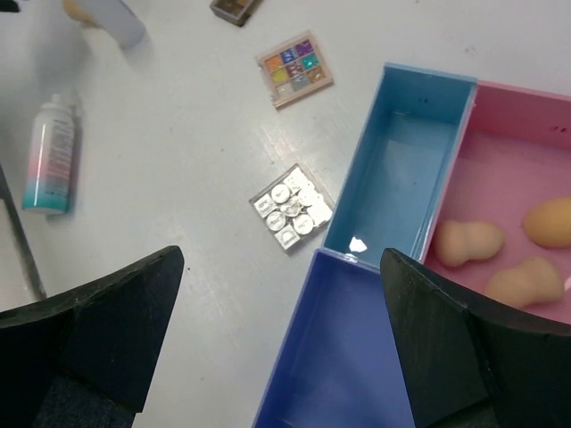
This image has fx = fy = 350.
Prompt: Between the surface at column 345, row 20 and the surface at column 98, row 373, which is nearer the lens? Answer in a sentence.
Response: That would be the surface at column 98, row 373.

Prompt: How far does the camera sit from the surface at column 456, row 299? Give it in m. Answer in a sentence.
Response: I'd estimate 0.089 m.

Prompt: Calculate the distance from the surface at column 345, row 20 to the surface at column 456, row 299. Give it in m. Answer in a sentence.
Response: My estimate is 0.390 m.

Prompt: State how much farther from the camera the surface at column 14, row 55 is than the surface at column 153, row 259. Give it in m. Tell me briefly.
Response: About 0.401 m further away.

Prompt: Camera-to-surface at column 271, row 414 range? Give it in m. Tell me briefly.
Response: Depth: 0.299 m.

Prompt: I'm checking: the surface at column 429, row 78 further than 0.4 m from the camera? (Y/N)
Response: N

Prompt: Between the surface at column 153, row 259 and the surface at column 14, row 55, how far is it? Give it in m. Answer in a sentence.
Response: My estimate is 0.603 m.

